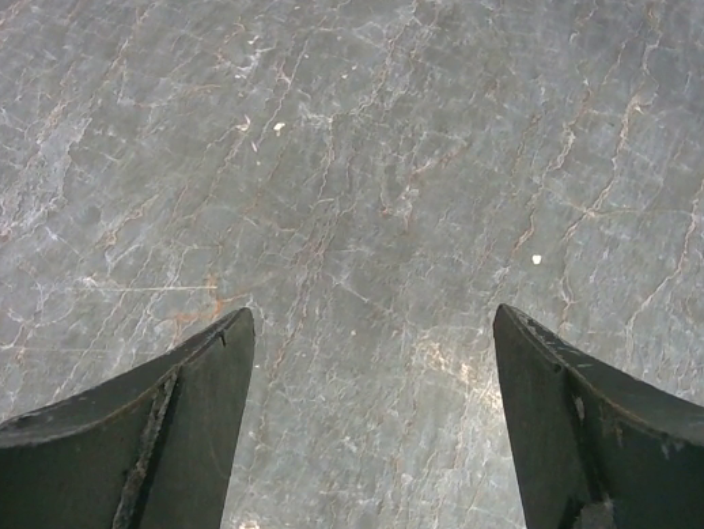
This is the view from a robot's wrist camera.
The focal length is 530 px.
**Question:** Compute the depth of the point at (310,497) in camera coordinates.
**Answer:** Looks like 31.4 cm.

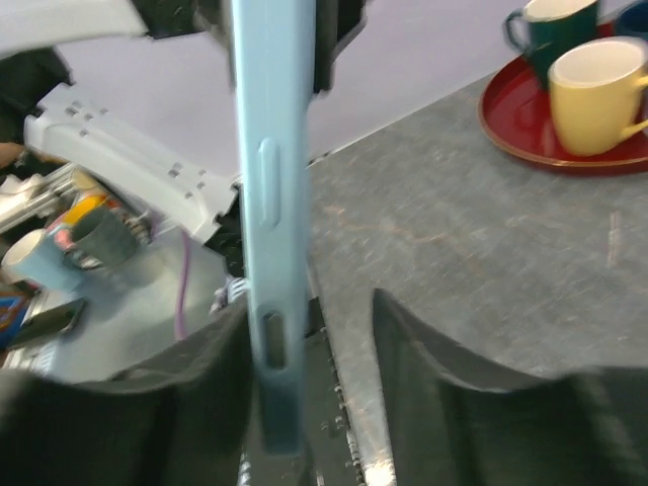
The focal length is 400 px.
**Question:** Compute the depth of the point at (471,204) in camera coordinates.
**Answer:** Looks like 49.5 cm.

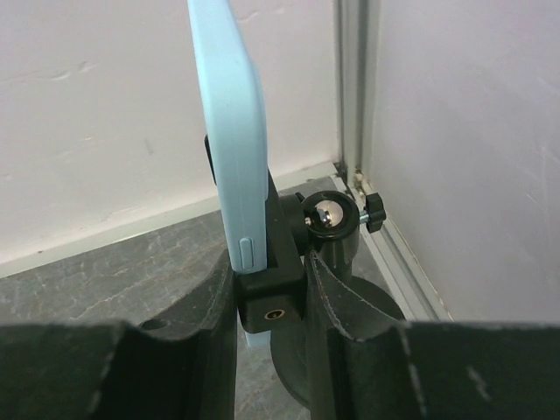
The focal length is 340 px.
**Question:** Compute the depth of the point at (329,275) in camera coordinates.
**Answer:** Looks like 11.3 cm.

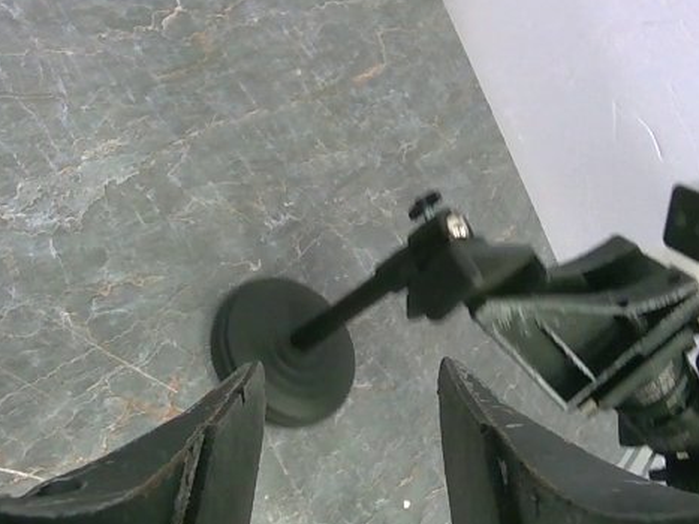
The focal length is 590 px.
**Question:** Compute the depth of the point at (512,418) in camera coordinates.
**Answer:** Looks like 10.1 cm.

